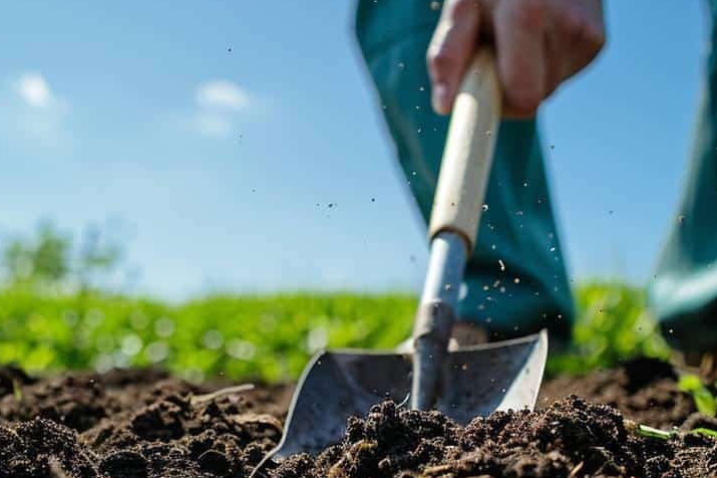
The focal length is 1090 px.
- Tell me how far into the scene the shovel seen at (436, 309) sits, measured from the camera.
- 66.6 centimeters
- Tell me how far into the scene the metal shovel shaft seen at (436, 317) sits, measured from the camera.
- 66.5 centimeters
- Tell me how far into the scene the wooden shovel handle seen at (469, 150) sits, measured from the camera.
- 68.3 centimeters
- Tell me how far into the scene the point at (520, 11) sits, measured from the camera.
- 68.4 centimeters
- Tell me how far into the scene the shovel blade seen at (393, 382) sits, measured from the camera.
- 68.7 centimeters
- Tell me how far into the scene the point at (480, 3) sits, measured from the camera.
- 70.2 centimeters
